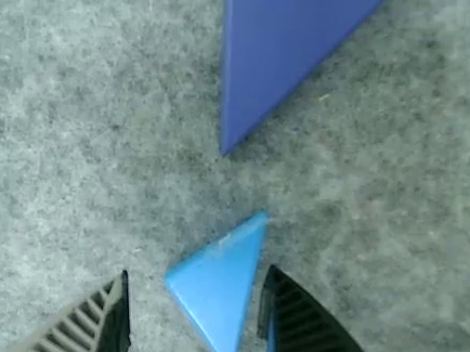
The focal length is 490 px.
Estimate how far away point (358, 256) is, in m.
0.144
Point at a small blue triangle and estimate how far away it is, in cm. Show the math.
Position in the image: (220, 286)
Endpoints: (168, 272), (251, 292)
Span in pixels = √((251 − 168)² + (292 − 272)²) = 85 px
True span ≈ 2.4 cm
Depth = focal length × true span ÷ span in pixels = 490 × 2.4 ÷ 85 = 13.8 cm
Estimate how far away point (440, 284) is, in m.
0.146
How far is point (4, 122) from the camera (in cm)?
13.6
